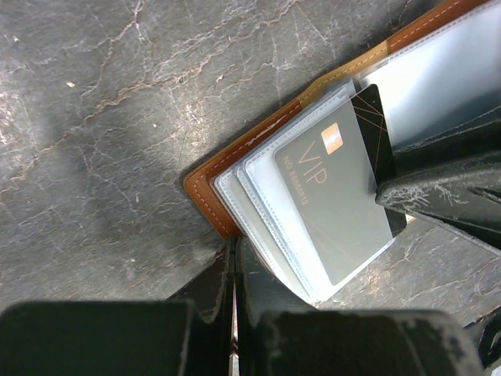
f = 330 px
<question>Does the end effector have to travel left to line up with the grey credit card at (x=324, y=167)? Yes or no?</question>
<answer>no</answer>
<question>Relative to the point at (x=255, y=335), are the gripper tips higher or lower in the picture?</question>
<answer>higher</answer>
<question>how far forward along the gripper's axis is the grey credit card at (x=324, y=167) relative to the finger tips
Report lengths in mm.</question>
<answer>18 mm</answer>
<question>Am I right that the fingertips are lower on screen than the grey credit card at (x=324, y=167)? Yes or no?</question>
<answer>yes</answer>
